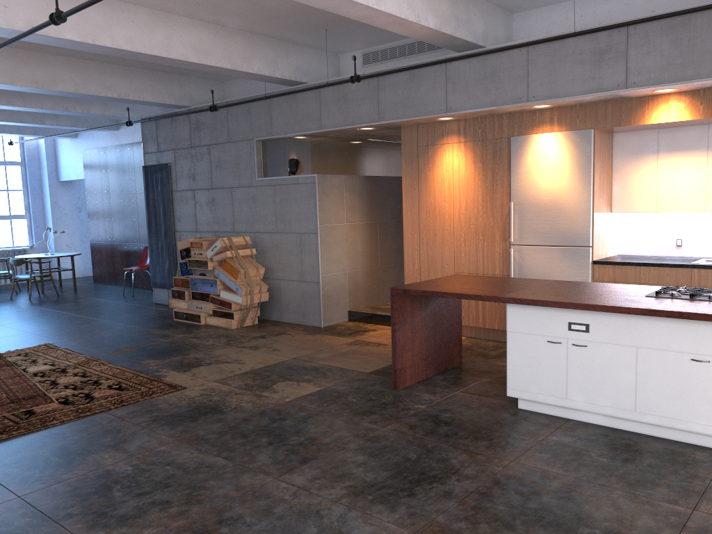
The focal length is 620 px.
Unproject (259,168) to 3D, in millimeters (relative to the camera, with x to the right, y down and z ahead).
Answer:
(-1853, -1681, 9254)

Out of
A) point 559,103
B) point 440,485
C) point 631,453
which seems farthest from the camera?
point 559,103

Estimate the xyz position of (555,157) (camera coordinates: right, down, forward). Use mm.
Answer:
(1897, -1344, 6731)

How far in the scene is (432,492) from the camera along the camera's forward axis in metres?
3.69

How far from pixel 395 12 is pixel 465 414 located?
3.71 metres

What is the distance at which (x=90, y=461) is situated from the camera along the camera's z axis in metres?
4.29

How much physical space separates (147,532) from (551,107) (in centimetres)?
563

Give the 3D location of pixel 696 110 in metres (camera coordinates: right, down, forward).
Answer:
(3.00, -1.63, 5.88)

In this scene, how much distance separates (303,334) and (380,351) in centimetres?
148

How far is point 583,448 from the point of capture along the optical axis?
4281 mm

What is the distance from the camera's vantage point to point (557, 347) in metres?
4.79

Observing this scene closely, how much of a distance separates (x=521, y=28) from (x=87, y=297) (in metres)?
9.65

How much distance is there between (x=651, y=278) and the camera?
6.31 meters

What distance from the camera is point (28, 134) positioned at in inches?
549

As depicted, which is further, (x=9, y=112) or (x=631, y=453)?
(x=9, y=112)

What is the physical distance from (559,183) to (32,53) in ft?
24.2

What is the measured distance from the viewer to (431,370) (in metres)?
6.13

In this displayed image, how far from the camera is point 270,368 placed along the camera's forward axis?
662cm

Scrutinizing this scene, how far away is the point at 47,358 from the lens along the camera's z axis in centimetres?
728

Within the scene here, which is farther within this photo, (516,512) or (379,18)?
(379,18)

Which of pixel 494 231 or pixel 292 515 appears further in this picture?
pixel 494 231

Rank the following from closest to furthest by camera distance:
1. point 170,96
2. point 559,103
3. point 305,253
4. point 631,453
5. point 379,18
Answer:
point 631,453 < point 379,18 < point 559,103 < point 305,253 < point 170,96

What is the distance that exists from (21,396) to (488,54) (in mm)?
5796
